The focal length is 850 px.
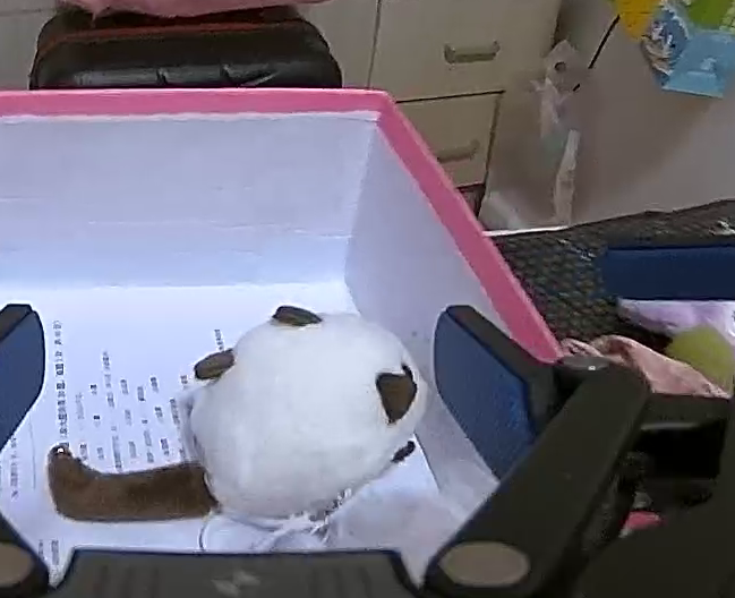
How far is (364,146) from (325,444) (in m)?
0.149

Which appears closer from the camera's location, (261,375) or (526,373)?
(526,373)

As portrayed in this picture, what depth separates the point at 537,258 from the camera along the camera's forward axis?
0.478 m

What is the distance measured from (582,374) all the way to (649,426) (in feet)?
0.048

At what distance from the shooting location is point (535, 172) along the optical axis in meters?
1.362

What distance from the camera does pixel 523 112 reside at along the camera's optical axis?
53.01 inches

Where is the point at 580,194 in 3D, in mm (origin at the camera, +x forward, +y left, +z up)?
(1391, -360, 165)

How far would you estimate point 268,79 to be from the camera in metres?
0.918

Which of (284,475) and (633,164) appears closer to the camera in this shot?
(284,475)

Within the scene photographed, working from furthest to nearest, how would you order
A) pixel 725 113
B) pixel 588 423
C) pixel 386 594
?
pixel 725 113 > pixel 588 423 > pixel 386 594

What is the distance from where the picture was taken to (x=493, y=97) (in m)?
1.375

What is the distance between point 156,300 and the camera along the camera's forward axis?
0.391 metres

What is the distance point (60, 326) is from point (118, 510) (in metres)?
0.107

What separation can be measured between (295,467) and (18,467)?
111 mm

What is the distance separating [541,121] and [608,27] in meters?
0.184

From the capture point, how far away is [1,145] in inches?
12.82

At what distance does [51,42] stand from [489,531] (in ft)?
3.111

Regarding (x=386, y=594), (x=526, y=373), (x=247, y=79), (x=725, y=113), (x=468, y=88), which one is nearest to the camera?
(x=386, y=594)

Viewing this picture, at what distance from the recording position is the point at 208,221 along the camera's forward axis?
1.255 feet

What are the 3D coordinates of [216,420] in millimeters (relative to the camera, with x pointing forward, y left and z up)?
(298, 52, -44)

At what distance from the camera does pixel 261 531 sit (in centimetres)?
30.8

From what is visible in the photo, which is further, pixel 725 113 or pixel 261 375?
pixel 725 113

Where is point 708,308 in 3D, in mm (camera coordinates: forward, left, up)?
(412, -175, -11)
